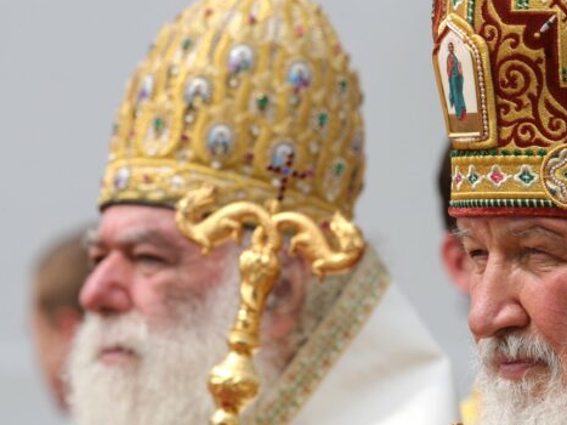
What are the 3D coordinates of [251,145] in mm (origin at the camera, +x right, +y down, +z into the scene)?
(-60, -128, 9313)

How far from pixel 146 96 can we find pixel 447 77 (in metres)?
2.61

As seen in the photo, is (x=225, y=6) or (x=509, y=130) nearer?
(x=509, y=130)

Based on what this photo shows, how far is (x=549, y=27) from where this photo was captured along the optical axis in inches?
268

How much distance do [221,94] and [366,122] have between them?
59 cm

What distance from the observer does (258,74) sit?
30.8ft

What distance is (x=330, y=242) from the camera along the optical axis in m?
8.48

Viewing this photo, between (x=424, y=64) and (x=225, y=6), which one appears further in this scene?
(x=424, y=64)

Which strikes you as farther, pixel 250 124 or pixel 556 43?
pixel 250 124

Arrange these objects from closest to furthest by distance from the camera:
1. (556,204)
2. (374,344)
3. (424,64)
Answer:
(556,204)
(374,344)
(424,64)

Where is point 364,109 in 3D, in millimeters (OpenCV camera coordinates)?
(165, -209, 9993)

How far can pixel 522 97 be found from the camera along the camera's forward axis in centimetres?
690

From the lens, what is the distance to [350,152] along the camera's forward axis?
9.38 meters

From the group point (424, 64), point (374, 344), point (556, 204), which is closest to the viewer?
point (556, 204)

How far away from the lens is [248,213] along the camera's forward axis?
819cm

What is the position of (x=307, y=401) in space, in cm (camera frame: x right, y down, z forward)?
(4, 35, 905)

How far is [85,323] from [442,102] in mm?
2625

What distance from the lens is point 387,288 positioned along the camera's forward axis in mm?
9289

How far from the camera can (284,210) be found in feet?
29.7

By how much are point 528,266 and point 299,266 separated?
2514 millimetres

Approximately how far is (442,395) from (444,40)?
6.36 ft

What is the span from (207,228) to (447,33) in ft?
4.58

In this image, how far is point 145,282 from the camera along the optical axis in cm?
948
